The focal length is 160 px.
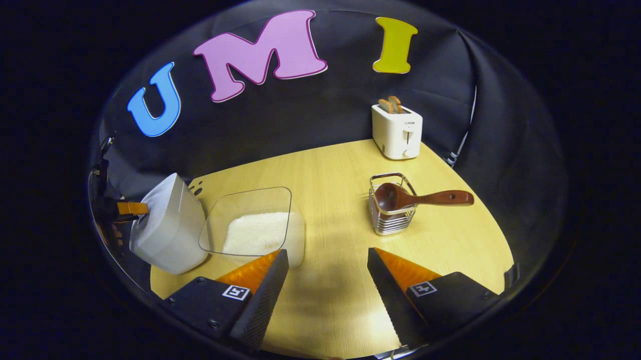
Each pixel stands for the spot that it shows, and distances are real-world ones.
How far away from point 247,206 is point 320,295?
27.6 cm

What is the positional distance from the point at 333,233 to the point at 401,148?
34.6 centimetres

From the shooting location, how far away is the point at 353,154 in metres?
0.56

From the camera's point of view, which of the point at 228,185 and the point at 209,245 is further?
the point at 228,185

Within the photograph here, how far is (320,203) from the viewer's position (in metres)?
0.40

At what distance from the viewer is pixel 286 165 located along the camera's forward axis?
0.58 meters

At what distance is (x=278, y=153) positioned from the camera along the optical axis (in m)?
0.61

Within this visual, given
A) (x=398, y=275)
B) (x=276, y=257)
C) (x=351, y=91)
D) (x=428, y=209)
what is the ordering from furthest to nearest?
1. (x=351, y=91)
2. (x=428, y=209)
3. (x=276, y=257)
4. (x=398, y=275)

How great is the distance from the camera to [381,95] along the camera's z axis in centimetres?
45.6

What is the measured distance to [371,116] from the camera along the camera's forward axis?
52.9cm

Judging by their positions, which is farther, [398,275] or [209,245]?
[209,245]

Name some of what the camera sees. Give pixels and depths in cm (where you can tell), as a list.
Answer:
- cooker (168, 227)
- white toaster (398, 132): 40.6 cm
- brown wooden spoon (425, 198): 19.2 cm
- wire chopstick holder (393, 220)
- wooden table (325, 170): 51.4 cm

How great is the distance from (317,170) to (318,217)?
20.5 centimetres

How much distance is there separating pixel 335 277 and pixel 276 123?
1.705 ft

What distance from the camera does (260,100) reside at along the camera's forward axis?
402 millimetres

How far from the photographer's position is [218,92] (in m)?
0.33

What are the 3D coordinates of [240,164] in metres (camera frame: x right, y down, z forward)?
(-0.352, -0.101, 0.628)

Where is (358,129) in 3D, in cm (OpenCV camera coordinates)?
(14.1, -24.1, 57.1)
